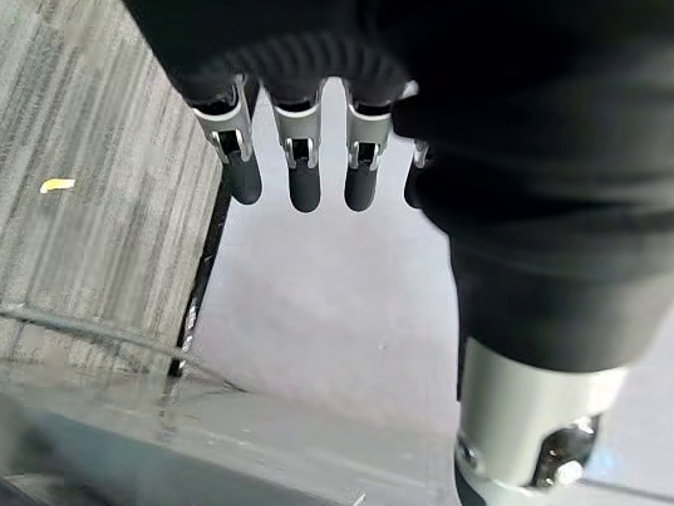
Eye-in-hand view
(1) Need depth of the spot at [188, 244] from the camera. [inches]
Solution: Looks like 37.0 in.
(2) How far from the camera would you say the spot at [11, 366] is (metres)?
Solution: 0.573 m from the camera.
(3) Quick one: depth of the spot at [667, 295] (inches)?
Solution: 2.3 in or so.
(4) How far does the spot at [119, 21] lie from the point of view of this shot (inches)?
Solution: About 31.0 in from the camera.
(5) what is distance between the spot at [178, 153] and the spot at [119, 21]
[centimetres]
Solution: About 25.0 cm apart.
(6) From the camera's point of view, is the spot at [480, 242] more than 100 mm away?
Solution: no
